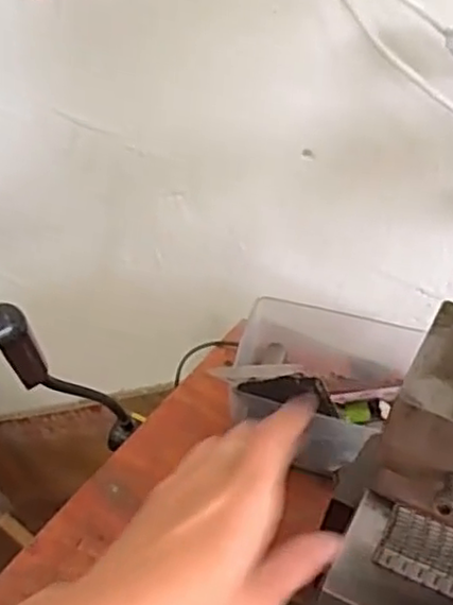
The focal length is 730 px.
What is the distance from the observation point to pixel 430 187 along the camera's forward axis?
0.556 metres

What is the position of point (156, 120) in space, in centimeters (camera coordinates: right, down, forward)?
(-6.5, -16.2, 66.7)

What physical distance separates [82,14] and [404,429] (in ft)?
1.694

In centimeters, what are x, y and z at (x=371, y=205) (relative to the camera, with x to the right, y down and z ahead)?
(11.3, -7.5, 59.2)

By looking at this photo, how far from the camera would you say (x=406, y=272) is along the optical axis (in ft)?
1.931

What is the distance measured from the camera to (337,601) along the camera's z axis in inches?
12.74

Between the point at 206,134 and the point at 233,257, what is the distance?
0.374 feet

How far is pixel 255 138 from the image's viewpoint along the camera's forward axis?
62.5 cm

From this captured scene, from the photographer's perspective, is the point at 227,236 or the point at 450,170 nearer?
the point at 450,170

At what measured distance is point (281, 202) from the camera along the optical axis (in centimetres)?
63.8

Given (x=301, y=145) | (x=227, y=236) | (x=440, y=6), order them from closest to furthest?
(x=440, y=6)
(x=301, y=145)
(x=227, y=236)

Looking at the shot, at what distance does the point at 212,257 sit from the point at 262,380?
0.781 feet

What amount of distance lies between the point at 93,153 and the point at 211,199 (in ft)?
0.418

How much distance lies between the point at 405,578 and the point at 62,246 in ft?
1.783

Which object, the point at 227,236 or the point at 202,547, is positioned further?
the point at 227,236

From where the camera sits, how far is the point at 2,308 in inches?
13.00

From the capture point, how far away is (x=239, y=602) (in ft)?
0.915

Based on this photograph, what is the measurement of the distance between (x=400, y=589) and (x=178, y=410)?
274 millimetres

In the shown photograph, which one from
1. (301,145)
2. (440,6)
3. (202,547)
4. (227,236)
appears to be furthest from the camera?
(227,236)

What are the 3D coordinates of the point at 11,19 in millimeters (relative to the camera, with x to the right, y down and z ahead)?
(-198, -256, 674)

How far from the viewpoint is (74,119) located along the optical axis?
697 millimetres

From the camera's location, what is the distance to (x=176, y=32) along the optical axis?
2.042 feet
